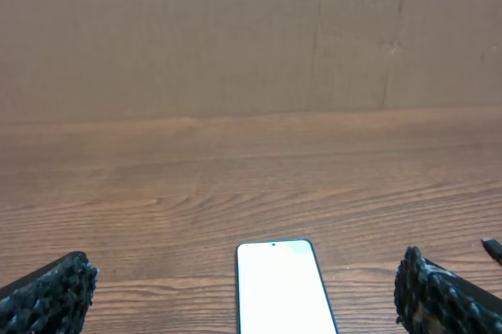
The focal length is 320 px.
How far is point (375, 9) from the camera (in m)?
0.56
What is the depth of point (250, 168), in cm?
46.2
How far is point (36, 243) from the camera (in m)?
0.34
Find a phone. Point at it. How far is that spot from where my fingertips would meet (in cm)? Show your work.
Where the fingertips would meet: pixel (246, 270), depth: about 9.5 cm
Phone: pixel (283, 298), depth: about 27.0 cm
Ahead = object depth - fingertip depth = 27.0 - 9.5 = 17.5 cm
Right of the fingertips: about 2.9 cm
Down from the fingertips: about 8.6 cm
Total distance = sqrt(ahead^2 + right^2 + down^2) = sqrt(17.5^2 + 2.9^2 + 8.6^2) = 19.7 cm
